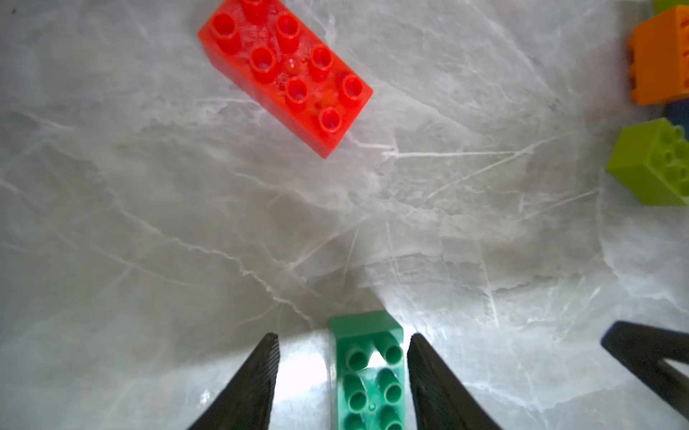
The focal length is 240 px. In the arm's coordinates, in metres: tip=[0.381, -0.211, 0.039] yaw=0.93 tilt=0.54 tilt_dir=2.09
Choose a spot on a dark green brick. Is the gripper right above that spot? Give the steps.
Dark green brick: at (367, 366)
Going straight down, the gripper lands at: (338, 338)
Error right in the image ≈ 0.011 m
Error up in the image ≈ -0.010 m
Image right, in the arm's axes = (cos(yaw), sin(yaw)) = (cos(0.93), sin(0.93)) = (0.598, 0.802)
Image up, in the arm's axes = (-sin(yaw), cos(yaw)) = (-0.802, 0.598)
Move = error right · image right + error up · image up = 0.011 · (0.598, 0.802) + (-0.010) · (-0.802, 0.598) = (0.015, 0.003) m
New position = tip + move = (0.381, -0.211) + (0.015, 0.003) = (0.396, -0.208) m
Length of the move = √(0.015² + 0.003²) = 0.015 m
Lined up (within 0.02 m)? 0.015 < 0.02, so yes
